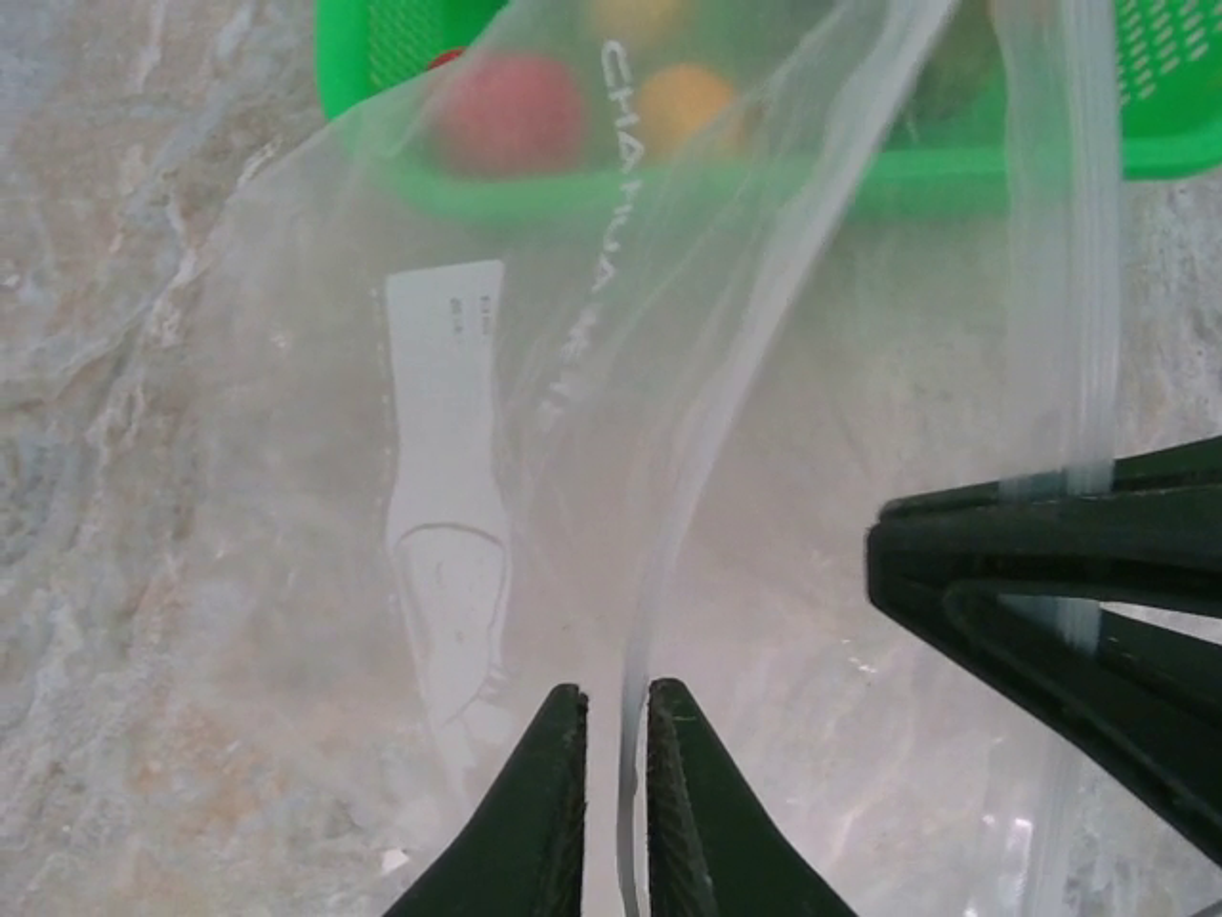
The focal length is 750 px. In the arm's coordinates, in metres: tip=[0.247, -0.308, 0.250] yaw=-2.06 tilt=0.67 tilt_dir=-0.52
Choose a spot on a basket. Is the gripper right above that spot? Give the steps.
Basket: pixel (375, 42)
Where the gripper would land: (604, 641)
Offset right in the picture ≈ -0.092 m
Offset up in the picture ≈ 0.237 m
Picture right, in the arm's axes = (cos(yaw), sin(yaw)) = (cos(-2.06), sin(-2.06)) = (-0.470, -0.883)
Picture up, in the arm's axes = (-sin(yaw), cos(yaw)) = (0.883, -0.470)
Move = offset right · picture right + offset up · picture up = -0.092 · (-0.470, -0.883) + 0.237 · (0.883, -0.470) = (0.253, -0.030) m
Goal = tip + move = (0.247, -0.308) + (0.253, -0.030) = (0.500, -0.338) m
Length of the move = √(0.253² + (-0.030)²) = 0.255 m
Lined up (within 0.02 m)? 0.255 ≥ 0.02, so no
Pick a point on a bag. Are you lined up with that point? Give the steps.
Bag: pixel (587, 339)
Where the gripper would land: (604, 641)
Offset right in the picture ≈ -0.007 m
Offset up in the picture ≈ 0.141 m
Picture right, in the arm's axes = (cos(yaw), sin(yaw)) = (cos(-2.06), sin(-2.06)) = (-0.470, -0.883)
Picture up, in the arm's axes = (-sin(yaw), cos(yaw)) = (0.883, -0.470)
Move = offset right · picture right + offset up · picture up = -0.007 · (-0.470, -0.883) + 0.141 · (0.883, -0.470) = (0.128, -0.060) m
Goal = tip + move = (0.247, -0.308) + (0.128, -0.060) = (0.375, -0.368) m
Length of the move = √(0.128² + (-0.060)²) = 0.141 m
Lined up (within 0.02 m)? 0.141 ≥ 0.02, so no
